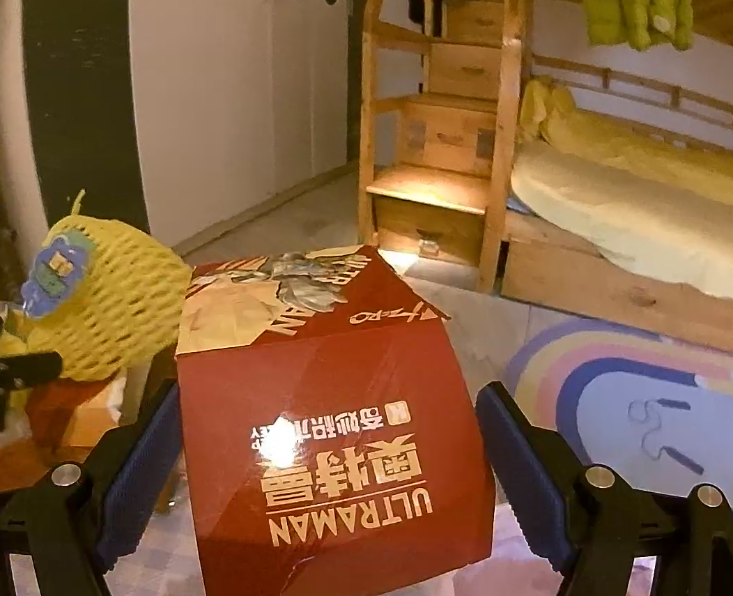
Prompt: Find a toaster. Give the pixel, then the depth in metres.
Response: I don't see a toaster.

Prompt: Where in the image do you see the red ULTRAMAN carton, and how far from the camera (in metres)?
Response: (x=328, y=429), 0.109 m

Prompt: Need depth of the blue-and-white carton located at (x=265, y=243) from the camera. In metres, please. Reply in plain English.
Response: I don't see any blue-and-white carton in this image.

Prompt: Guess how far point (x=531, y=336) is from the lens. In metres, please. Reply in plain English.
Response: Roughly 1.159 m from the viewpoint.

